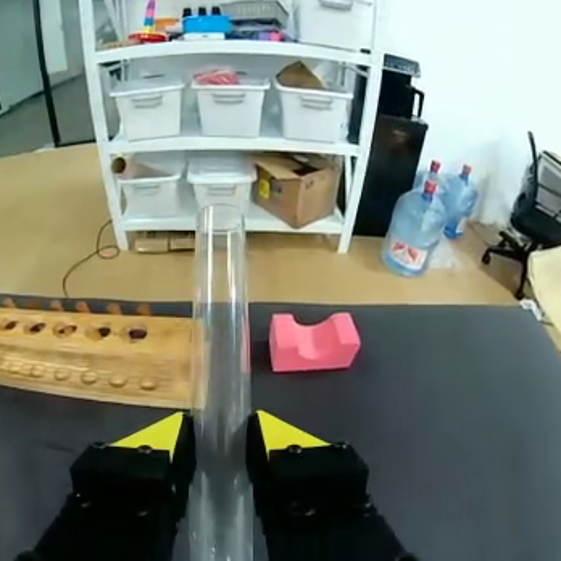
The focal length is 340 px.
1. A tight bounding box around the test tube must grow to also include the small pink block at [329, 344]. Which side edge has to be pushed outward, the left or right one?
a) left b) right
b
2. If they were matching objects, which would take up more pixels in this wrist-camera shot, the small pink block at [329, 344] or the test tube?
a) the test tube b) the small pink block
a
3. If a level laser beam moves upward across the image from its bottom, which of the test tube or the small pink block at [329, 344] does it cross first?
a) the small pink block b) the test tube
b
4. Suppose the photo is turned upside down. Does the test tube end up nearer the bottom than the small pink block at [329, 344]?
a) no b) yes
a
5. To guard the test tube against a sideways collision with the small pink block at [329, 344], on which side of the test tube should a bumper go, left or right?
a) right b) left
a
